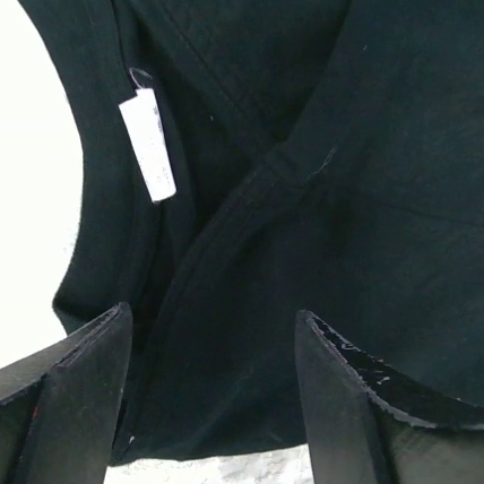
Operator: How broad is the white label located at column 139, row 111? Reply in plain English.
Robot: 1.0 centimeters wide.
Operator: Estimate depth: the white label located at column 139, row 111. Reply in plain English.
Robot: Estimated at 13.4 centimeters.
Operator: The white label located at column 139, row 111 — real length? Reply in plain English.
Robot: It's 3.2 centimeters long.
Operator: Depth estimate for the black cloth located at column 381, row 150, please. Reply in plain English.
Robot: The black cloth located at column 381, row 150 sits about 15.6 centimeters away.
